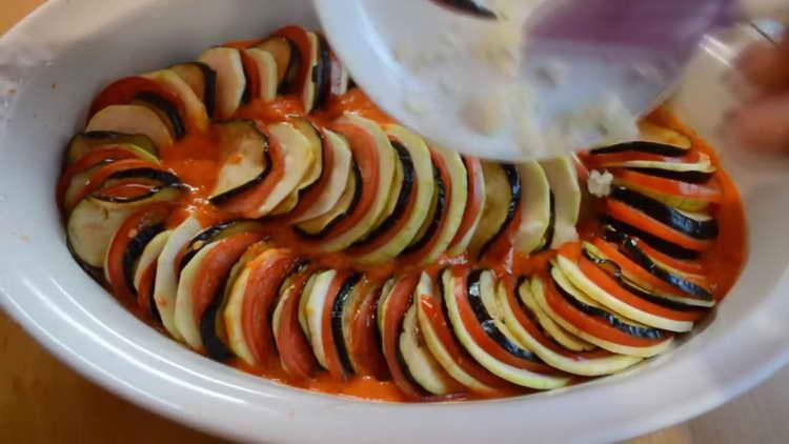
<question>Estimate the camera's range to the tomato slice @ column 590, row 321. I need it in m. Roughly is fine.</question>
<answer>0.52</answer>
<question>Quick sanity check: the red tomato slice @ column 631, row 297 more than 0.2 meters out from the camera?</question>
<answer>yes</answer>
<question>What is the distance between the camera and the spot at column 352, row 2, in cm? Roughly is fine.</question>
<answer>51</answer>
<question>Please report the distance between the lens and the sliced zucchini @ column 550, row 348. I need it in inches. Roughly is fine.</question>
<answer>21</answer>
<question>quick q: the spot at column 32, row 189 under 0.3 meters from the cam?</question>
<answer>no</answer>
